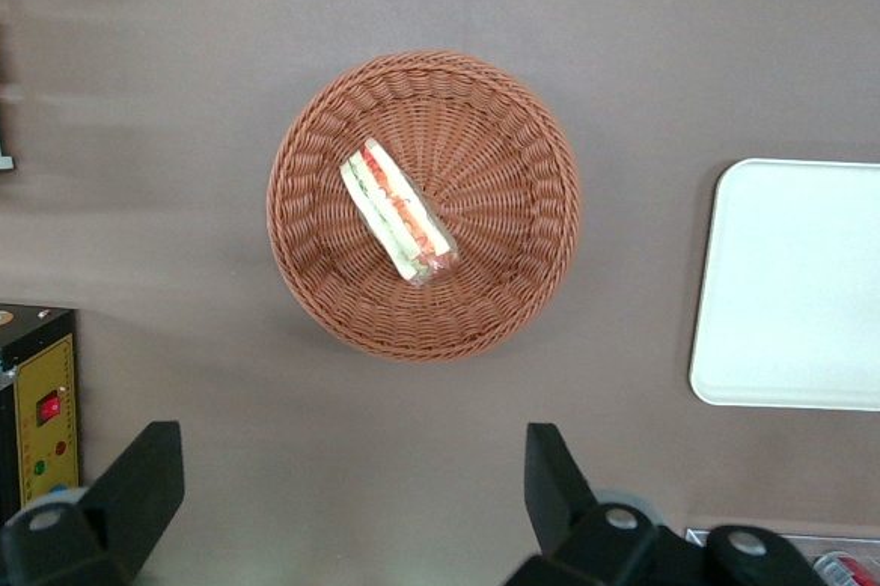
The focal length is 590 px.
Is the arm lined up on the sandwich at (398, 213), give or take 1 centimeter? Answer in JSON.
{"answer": false}
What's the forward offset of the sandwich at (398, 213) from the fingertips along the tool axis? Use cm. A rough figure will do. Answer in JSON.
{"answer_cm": 34}
